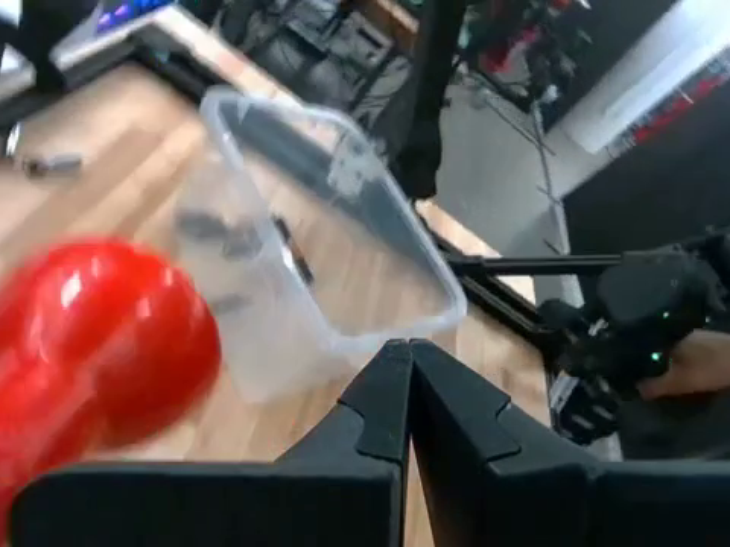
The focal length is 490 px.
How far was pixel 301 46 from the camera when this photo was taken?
8.576 ft

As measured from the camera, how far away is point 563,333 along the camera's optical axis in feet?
2.547

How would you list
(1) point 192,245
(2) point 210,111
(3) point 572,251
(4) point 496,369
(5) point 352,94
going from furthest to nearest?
(3) point 572,251 > (5) point 352,94 > (4) point 496,369 > (1) point 192,245 > (2) point 210,111

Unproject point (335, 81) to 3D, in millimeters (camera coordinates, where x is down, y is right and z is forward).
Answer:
(-1028, -159, 2641)

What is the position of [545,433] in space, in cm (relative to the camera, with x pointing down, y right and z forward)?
(2.1, 2.4, 6.5)

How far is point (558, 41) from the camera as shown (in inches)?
66.05

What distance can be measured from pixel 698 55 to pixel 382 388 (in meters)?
5.761

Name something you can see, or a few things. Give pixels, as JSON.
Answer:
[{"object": "red scoop", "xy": [78, 350]}]

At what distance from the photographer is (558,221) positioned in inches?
155.12

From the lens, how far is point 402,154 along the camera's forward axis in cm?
60.6

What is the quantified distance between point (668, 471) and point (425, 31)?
54.2 cm

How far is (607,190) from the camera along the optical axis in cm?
353.5

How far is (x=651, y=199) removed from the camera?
9.920 feet

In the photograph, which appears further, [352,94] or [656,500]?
[352,94]

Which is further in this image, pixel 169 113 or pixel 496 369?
pixel 496 369

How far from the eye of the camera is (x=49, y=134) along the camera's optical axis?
470 millimetres

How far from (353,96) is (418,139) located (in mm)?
2223

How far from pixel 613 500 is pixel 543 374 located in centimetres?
78.6
